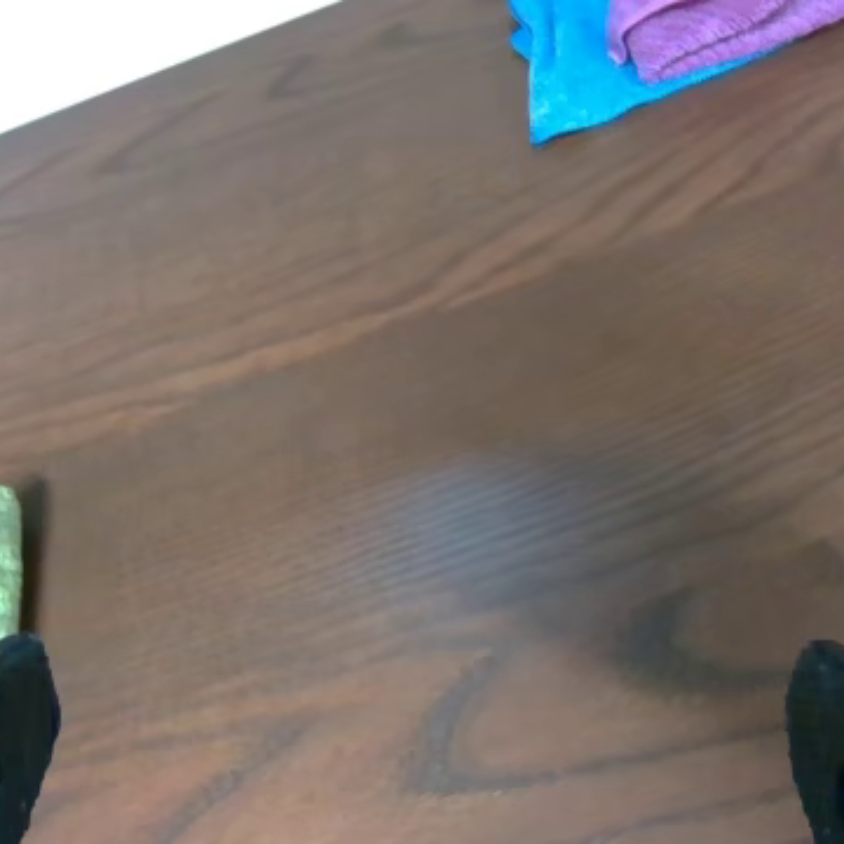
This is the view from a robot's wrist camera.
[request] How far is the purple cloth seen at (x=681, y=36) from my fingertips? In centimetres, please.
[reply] approximately 44.8 centimetres
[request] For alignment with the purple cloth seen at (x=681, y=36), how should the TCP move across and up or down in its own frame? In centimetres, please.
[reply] 15.1 centimetres right, then 9.1 centimetres up
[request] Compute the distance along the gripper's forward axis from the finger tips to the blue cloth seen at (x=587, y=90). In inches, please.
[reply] approximately 16.5 inches
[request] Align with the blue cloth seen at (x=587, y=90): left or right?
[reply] right
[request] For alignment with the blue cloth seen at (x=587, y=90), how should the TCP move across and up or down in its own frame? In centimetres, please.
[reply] 10.2 centimetres right, then 6.2 centimetres up
